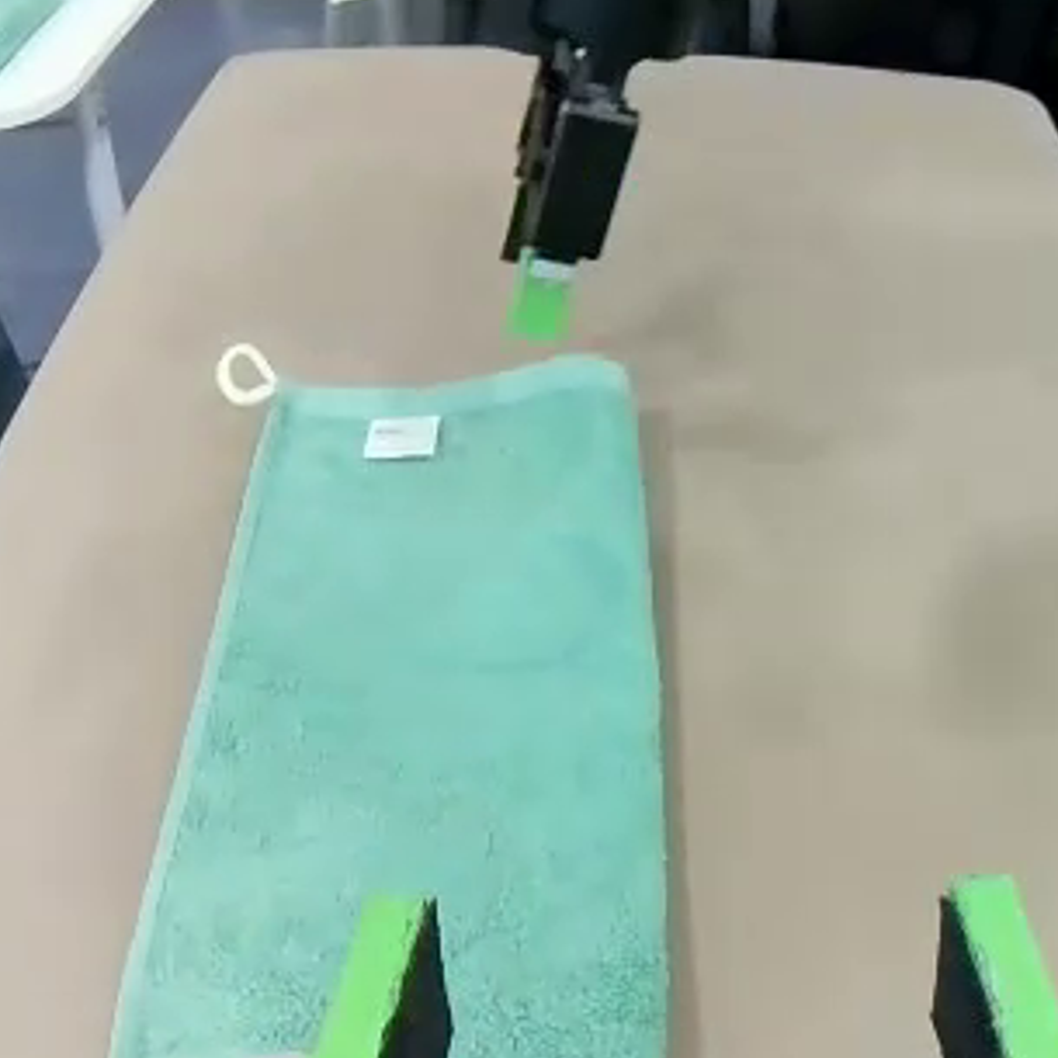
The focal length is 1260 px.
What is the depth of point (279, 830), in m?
0.420
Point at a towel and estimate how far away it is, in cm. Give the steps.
Pixel: (428, 712)
Opposite edges: (185, 754), (660, 754)
Size in the image = 660 - 185 = 475 px
Real size ~ 17.5 cm
Depth = focal length * real size / size in the image = 1260 * 17.5 / 475 = 46.4 cm
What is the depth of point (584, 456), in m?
0.545
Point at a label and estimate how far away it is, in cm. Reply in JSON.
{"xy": [411, 435], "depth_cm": 55.8}
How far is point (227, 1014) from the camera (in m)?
0.372
